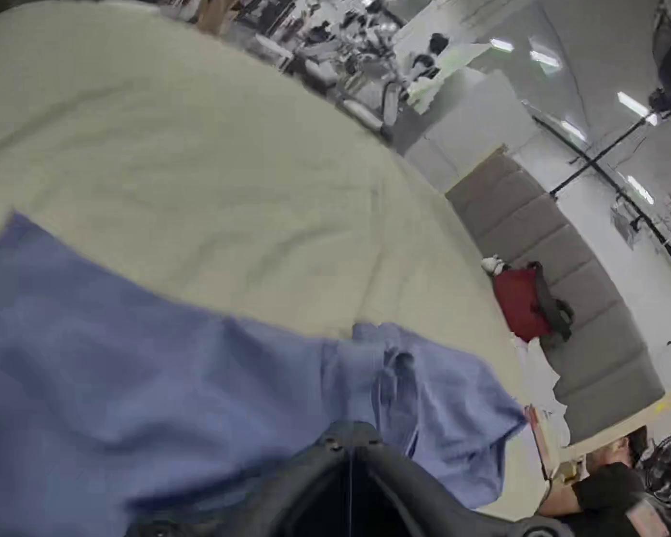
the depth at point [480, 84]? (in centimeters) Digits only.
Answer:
234.0
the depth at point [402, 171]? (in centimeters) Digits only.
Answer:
83.3
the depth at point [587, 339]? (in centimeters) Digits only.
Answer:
55.1
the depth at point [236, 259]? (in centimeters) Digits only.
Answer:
19.2
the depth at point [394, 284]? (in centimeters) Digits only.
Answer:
33.2
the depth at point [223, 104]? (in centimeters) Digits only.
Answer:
33.7
